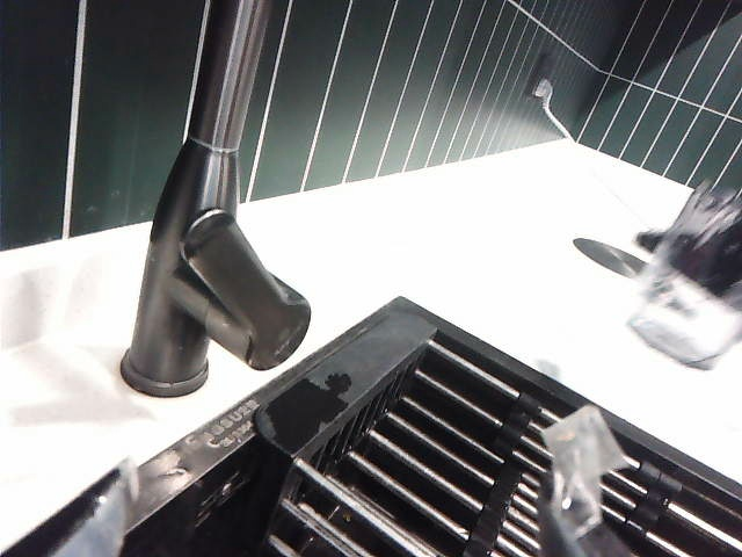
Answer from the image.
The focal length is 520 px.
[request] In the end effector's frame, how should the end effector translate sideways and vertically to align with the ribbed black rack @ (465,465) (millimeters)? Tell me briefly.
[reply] Move the gripper 74mm to the right and 255mm down.
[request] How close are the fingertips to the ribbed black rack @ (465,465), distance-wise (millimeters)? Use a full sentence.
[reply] The separation between the fingertips and the ribbed black rack @ (465,465) measures 353mm.
